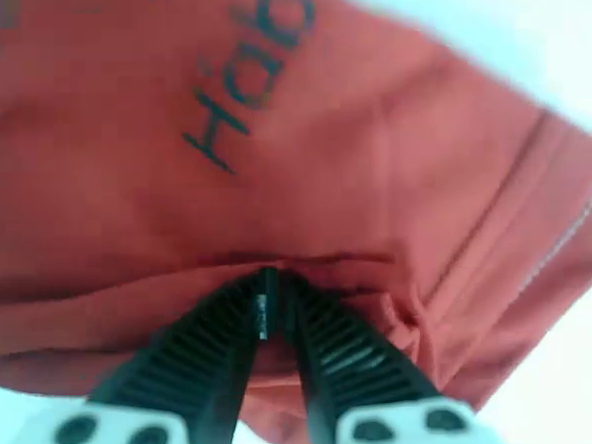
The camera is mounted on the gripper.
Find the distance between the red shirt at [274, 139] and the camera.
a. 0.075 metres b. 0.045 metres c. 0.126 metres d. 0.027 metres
c. 0.126 metres
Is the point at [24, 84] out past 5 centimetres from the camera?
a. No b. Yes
b. Yes
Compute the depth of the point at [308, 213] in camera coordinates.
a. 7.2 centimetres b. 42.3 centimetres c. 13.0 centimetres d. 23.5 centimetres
c. 13.0 centimetres
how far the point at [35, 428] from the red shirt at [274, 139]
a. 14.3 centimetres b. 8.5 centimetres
b. 8.5 centimetres
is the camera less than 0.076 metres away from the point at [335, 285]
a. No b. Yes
a. No
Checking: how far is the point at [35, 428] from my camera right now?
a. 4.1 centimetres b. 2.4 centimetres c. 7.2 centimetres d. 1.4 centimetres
c. 7.2 centimetres
